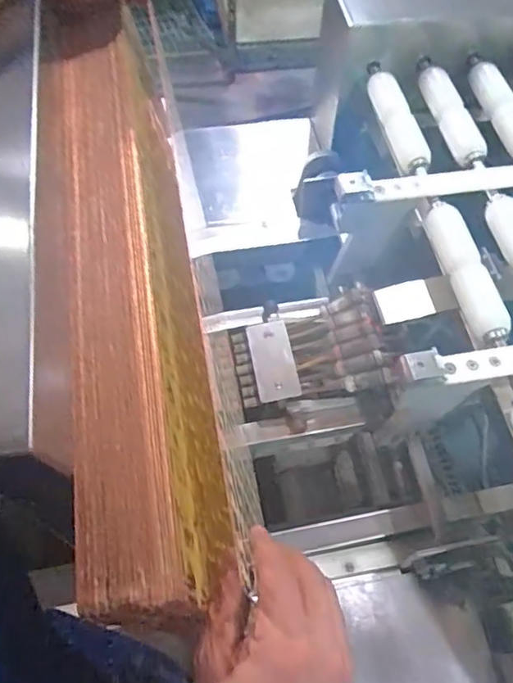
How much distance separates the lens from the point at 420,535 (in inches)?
27.91

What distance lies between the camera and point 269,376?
0.782 meters

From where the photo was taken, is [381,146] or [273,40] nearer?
[381,146]

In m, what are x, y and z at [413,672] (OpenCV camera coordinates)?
(0.173, 0.364, 0.645)

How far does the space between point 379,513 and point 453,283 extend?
29.5 cm

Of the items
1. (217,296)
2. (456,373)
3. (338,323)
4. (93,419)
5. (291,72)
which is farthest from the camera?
(291,72)

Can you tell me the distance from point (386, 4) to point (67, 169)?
0.732 meters

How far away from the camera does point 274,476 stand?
890 mm

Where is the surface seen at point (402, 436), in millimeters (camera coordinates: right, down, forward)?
(182, 117, 719)

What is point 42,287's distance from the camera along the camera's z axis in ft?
1.283

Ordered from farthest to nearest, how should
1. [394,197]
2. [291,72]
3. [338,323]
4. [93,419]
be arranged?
[291,72] > [338,323] > [394,197] > [93,419]

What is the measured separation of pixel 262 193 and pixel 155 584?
779 millimetres

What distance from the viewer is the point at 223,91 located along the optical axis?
2.187 meters

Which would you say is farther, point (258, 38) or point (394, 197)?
point (258, 38)

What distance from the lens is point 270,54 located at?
7.145 feet

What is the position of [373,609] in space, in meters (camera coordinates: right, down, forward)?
(0.135, 0.309, 0.674)

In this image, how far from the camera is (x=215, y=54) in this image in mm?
2183

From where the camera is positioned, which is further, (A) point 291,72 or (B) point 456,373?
(A) point 291,72

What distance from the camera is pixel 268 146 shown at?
1.047m

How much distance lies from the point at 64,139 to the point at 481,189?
0.529 m

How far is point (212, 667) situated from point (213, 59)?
2.264 meters

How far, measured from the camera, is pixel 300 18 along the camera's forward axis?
209.5 centimetres

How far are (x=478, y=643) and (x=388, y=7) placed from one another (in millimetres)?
930
